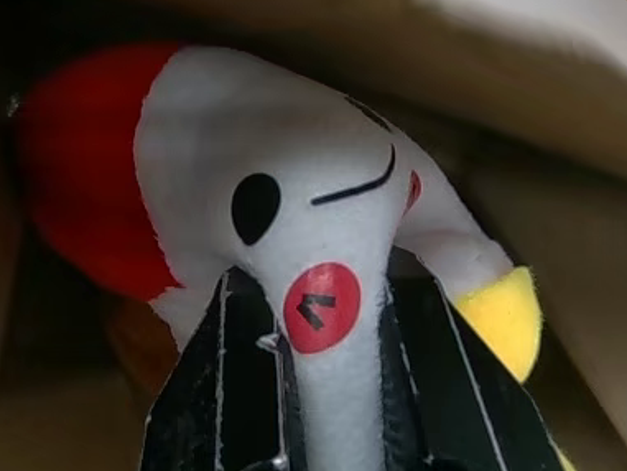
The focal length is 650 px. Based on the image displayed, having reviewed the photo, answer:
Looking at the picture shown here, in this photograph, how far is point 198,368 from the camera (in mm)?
68

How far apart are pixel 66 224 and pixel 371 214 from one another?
0.195 feet

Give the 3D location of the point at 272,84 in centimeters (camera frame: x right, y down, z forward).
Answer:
(-0.6, -2.3, 9.9)

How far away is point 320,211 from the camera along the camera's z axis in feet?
0.266

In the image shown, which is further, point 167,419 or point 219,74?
point 219,74

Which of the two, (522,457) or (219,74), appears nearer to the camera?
(522,457)

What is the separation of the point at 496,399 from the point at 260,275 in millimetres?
30

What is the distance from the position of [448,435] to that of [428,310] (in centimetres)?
1.6

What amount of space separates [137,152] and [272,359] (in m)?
0.048

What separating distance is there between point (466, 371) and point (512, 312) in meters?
0.036

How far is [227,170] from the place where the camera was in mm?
90

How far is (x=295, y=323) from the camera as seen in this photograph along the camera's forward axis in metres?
0.075

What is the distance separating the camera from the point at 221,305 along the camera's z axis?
7.6cm

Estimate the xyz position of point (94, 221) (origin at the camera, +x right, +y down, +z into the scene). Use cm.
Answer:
(-3.8, -0.2, 10.9)

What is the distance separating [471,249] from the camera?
0.336 ft

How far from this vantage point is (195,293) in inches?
3.84

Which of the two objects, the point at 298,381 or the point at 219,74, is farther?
the point at 219,74

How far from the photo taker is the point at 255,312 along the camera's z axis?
7.5 centimetres

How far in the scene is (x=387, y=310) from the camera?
0.076 meters

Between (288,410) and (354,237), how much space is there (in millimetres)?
23

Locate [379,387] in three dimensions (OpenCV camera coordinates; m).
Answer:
(0.007, 0.017, 0.073)
